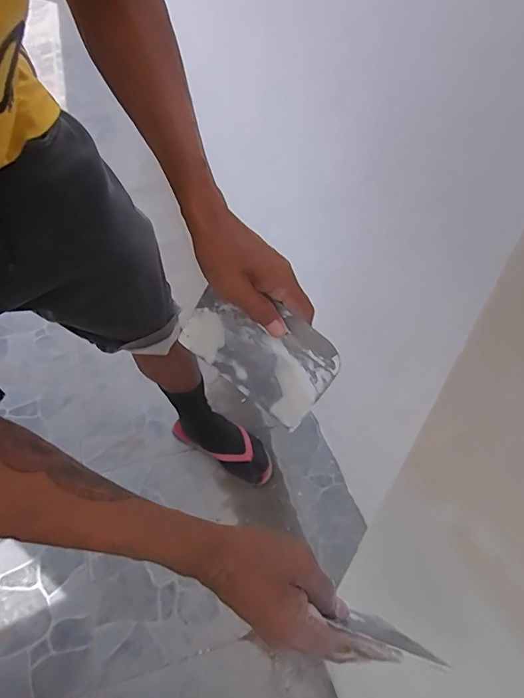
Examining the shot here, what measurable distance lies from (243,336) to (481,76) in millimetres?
289

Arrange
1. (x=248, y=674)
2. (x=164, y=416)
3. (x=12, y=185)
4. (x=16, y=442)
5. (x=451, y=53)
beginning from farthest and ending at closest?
1. (x=164, y=416)
2. (x=248, y=674)
3. (x=12, y=185)
4. (x=451, y=53)
5. (x=16, y=442)

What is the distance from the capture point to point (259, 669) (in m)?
0.759

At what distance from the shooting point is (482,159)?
1.366 ft

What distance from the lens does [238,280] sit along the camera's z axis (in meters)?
0.387

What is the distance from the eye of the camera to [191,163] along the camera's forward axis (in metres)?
0.383

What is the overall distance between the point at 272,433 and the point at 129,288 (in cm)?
57.9

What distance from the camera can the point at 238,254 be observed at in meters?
0.384

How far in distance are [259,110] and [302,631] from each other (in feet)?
1.915

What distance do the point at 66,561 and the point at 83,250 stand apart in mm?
621

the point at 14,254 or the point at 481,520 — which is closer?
the point at 481,520

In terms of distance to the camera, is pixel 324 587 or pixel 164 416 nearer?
pixel 324 587

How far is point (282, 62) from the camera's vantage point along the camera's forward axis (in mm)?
569

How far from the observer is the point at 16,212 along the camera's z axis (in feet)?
1.598

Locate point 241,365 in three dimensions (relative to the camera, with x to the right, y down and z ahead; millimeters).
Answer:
(-19, 15, 437)

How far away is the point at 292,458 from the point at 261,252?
70.9 cm

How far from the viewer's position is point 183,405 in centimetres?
93.9

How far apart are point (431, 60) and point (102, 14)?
282 mm

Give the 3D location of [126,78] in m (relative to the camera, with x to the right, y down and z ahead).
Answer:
(-0.111, -0.221, 0.382)

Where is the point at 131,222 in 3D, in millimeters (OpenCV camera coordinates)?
(-160, -155, 573)

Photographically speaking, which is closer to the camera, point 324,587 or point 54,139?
point 324,587

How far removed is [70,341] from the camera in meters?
1.201

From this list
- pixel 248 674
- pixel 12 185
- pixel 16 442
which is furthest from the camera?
pixel 248 674
